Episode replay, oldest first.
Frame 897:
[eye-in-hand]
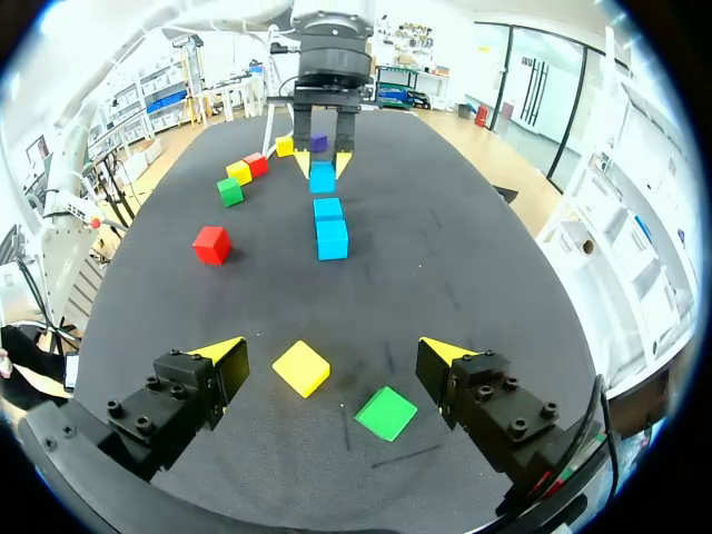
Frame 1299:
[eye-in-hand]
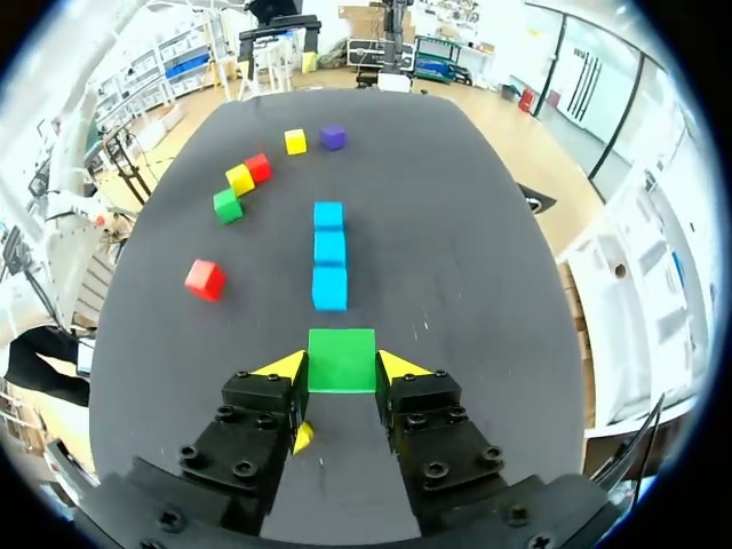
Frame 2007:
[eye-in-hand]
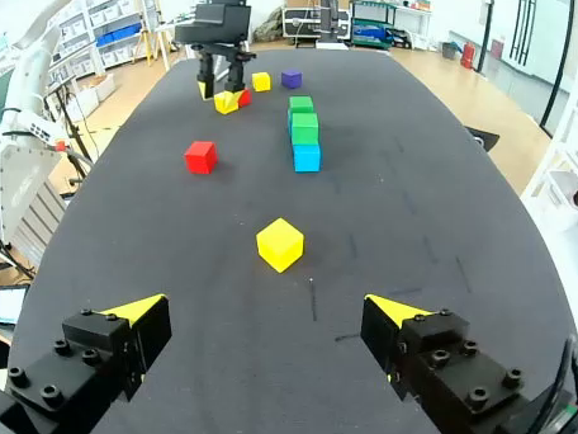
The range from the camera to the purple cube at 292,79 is 0.487 meters.
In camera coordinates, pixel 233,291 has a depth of 0.229 meters.
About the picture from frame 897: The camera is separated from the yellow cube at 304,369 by 0.148 meters.
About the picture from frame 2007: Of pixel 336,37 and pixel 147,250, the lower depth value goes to pixel 147,250.
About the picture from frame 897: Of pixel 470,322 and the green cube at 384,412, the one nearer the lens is the green cube at 384,412.
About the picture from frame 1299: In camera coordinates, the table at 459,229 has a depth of 0.284 meters.
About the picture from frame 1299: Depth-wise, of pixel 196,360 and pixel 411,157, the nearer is pixel 196,360.
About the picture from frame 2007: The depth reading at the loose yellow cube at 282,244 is 0.224 meters.
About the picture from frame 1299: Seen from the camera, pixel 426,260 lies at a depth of 0.261 meters.
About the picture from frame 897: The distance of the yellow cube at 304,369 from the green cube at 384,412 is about 0.062 meters.
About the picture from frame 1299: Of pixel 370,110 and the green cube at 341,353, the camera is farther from pixel 370,110.
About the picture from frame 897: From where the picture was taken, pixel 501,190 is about 0.727 meters away.
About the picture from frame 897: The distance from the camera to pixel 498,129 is 3.130 meters.
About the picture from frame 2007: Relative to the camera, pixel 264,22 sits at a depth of 3.236 meters.
